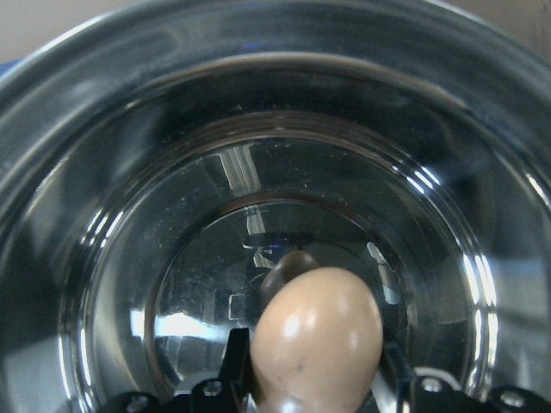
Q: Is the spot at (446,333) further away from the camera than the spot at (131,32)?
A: yes
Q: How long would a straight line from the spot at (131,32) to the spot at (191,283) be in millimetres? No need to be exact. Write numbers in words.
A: one hundred fifteen millimetres
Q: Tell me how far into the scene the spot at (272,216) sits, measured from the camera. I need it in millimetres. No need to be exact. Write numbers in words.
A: one hundred ninety-seven millimetres
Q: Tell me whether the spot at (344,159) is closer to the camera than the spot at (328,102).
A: no
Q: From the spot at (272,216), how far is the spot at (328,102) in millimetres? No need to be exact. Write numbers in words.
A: sixty-five millimetres
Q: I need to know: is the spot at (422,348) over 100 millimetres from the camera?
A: yes
